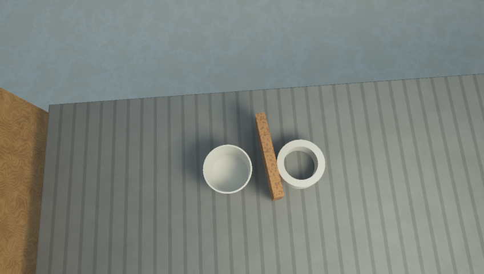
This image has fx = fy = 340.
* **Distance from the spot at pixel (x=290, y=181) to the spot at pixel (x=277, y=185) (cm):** 6.6 centimetres
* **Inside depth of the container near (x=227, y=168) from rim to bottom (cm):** 7.1 centimetres
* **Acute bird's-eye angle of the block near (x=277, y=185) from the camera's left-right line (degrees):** 78 deg
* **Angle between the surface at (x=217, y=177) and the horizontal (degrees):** 0 deg
